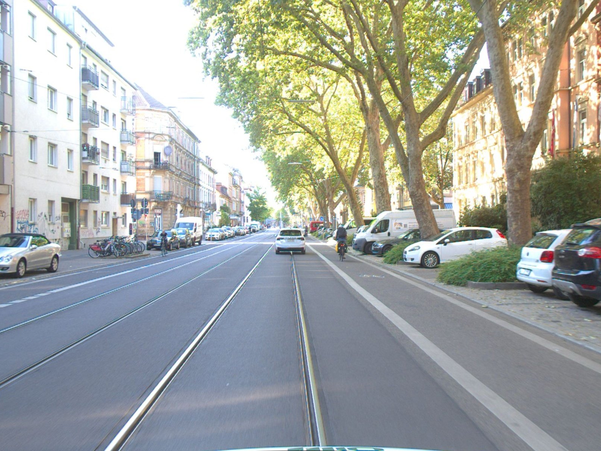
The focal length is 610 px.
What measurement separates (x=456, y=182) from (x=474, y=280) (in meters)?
47.5

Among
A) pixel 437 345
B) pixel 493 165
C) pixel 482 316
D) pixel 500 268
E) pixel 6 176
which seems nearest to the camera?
pixel 437 345

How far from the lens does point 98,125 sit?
4570 cm

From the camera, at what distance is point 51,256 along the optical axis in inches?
887

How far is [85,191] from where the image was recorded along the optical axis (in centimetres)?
4369

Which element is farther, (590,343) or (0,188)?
(0,188)

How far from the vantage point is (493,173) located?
51.0 m

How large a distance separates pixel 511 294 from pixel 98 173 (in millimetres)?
40418

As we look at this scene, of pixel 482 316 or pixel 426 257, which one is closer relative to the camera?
pixel 482 316

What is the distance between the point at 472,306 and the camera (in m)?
12.3

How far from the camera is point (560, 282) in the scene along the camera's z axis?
11419mm

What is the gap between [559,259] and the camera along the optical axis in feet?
38.0

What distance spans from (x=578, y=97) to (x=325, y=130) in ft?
69.5

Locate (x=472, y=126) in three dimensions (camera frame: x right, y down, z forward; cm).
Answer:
(1593, -870, 5597)

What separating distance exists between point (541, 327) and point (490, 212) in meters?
34.4

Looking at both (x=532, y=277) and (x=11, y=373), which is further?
(x=532, y=277)

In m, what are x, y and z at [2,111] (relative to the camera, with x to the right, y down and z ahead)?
(-14.10, -5.16, 28.77)

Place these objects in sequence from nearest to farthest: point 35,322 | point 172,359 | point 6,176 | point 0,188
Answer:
1. point 172,359
2. point 35,322
3. point 6,176
4. point 0,188

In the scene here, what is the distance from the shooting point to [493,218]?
43886 mm

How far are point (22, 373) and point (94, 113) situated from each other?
44483 mm

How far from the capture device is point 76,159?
42.5 m

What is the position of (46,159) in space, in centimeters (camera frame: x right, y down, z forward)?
(-1558, -387, 3719)

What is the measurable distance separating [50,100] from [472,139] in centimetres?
3622
